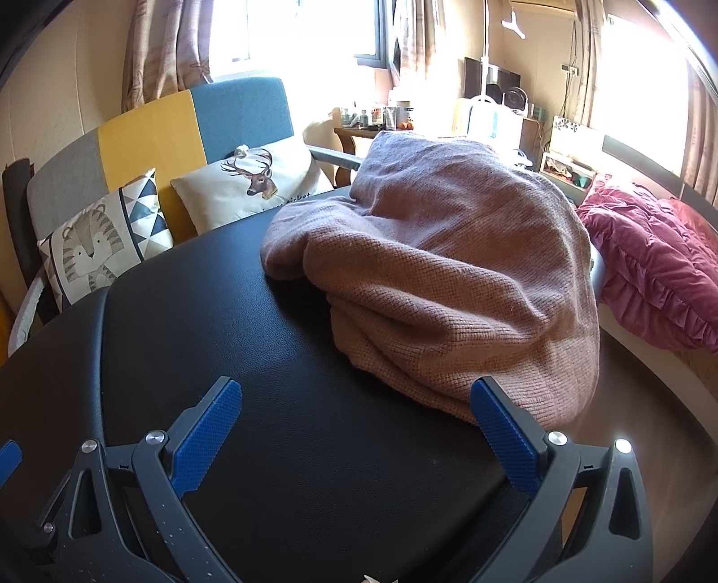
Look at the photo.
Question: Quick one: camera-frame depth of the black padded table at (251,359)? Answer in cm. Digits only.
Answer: 25.2

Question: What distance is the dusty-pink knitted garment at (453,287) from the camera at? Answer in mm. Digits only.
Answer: 231

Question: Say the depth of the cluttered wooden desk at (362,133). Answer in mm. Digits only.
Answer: 1110

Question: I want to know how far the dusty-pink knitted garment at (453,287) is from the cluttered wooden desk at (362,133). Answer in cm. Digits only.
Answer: 116.0

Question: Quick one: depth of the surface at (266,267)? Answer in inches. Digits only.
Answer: 12.9

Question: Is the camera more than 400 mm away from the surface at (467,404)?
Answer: no

